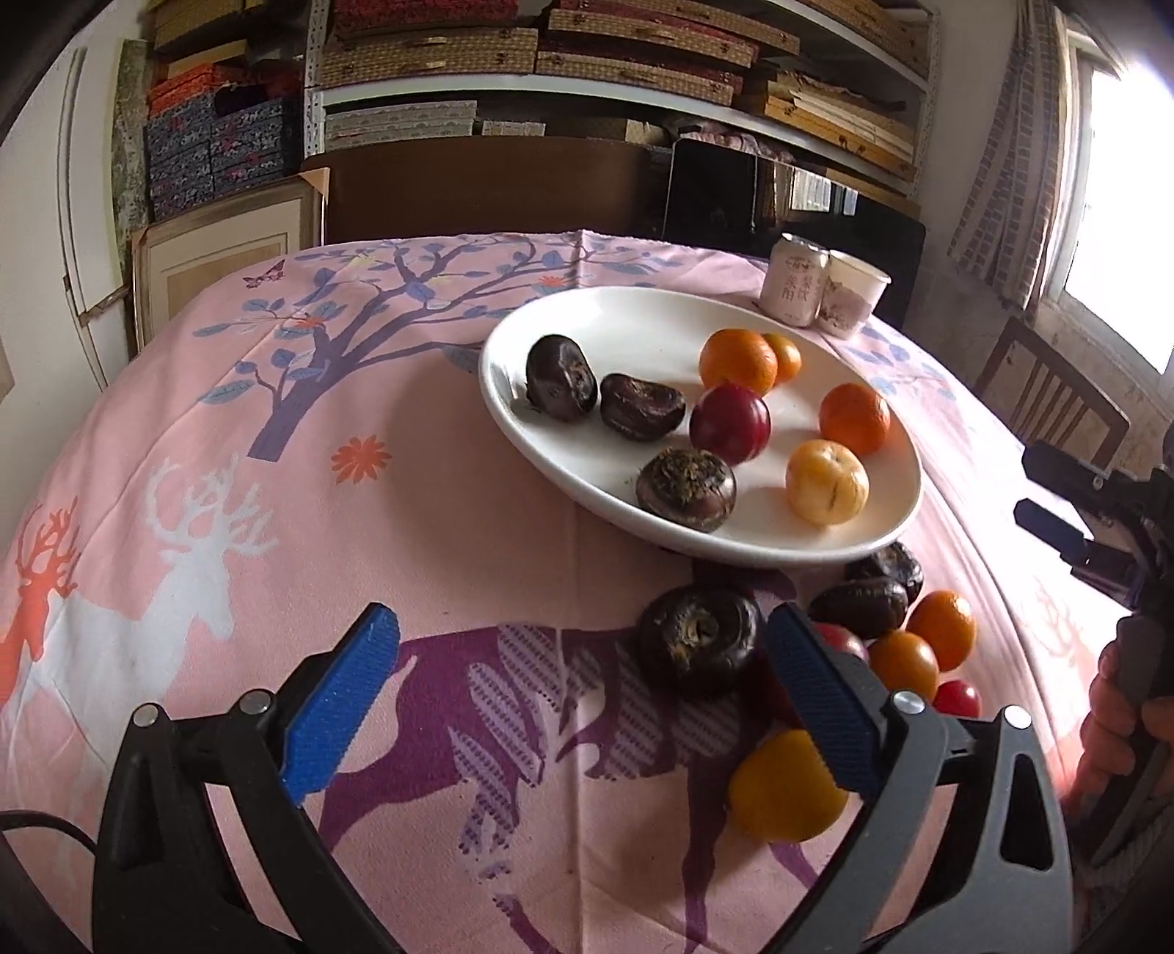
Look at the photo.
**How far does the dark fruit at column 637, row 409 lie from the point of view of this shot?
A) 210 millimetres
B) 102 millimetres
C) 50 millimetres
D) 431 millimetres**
A

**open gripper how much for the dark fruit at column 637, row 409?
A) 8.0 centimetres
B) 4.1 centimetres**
B

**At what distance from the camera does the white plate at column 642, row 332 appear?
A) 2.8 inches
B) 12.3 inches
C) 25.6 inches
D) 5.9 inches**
B

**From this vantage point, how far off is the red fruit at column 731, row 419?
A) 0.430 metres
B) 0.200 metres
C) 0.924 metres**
B

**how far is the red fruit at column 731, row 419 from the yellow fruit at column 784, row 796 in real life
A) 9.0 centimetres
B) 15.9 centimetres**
B

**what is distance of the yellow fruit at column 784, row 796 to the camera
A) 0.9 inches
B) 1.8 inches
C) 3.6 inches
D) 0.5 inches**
C

